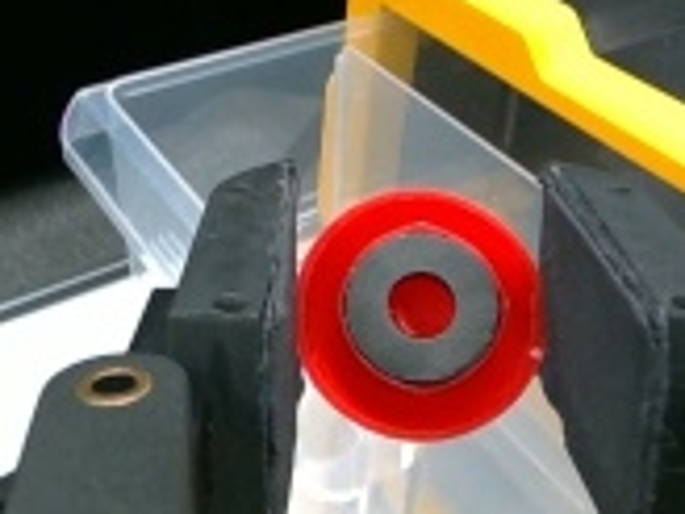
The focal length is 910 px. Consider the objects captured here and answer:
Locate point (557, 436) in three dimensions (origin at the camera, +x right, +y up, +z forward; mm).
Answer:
(41, -34, 178)

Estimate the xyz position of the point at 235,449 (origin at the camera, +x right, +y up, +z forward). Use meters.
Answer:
(-0.009, -0.016, 0.077)

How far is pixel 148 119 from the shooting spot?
0.22m

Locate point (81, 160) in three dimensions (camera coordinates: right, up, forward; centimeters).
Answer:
(-5.9, 2.2, 20.5)

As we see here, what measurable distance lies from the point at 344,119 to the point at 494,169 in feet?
0.19

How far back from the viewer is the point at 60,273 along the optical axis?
1.56m

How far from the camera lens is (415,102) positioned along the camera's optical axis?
223 mm

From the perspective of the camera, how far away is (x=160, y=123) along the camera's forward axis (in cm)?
22.6

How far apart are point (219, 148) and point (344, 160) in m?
0.04

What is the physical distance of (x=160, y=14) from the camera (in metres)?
1.61

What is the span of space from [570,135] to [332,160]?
2.65 inches

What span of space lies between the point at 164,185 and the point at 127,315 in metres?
0.40

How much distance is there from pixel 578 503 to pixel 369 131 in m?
0.11

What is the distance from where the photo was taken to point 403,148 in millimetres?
233

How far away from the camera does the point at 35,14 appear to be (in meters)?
1.47

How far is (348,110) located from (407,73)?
0.03 metres

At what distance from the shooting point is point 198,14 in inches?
64.88

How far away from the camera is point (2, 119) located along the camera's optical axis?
155.0cm
